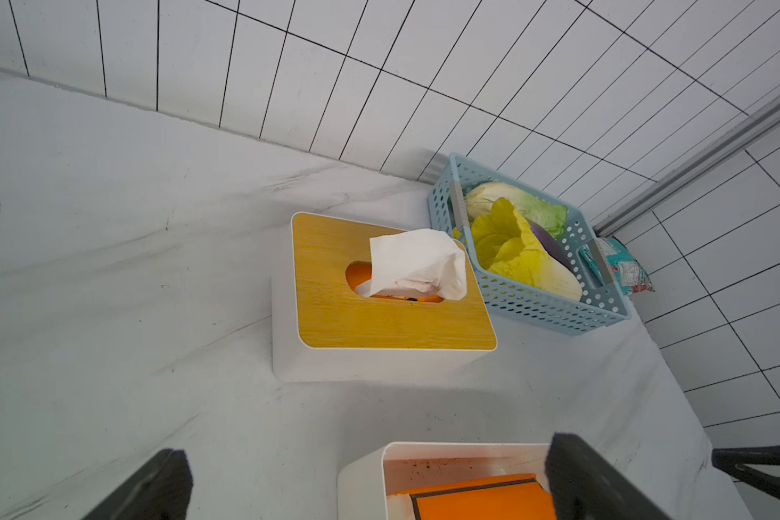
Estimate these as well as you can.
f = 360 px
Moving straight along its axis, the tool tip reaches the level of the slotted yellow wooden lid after eighteen centimetres.
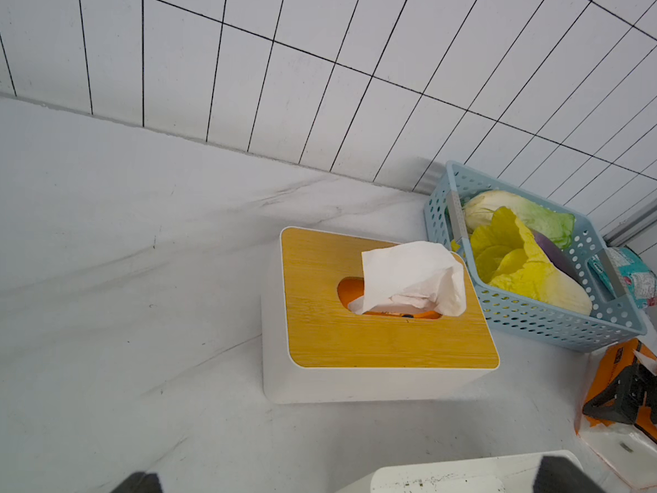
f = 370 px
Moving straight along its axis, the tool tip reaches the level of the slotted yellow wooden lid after eighteen centimetres.
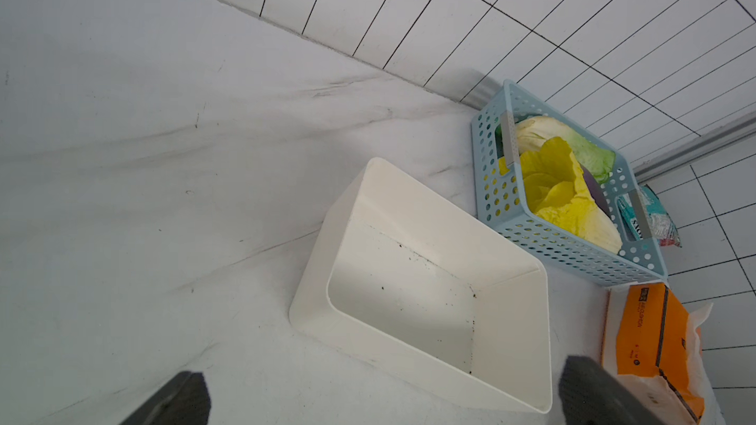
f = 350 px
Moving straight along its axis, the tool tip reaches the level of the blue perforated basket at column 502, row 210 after thirty-one centimetres.
